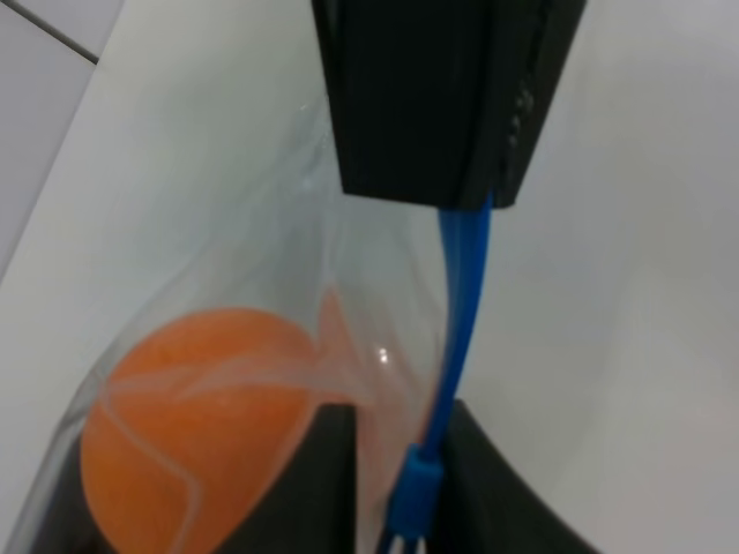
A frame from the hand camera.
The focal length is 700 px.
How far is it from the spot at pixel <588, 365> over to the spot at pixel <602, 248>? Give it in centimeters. 4.2 centimeters
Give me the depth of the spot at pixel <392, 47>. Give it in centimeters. 11.0 centimeters
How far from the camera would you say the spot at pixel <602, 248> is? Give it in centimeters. 24.5 centimeters
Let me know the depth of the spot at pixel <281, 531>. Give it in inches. 3.2 inches
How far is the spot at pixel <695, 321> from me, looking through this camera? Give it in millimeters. 221 millimeters
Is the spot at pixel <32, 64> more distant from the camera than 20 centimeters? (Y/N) Y
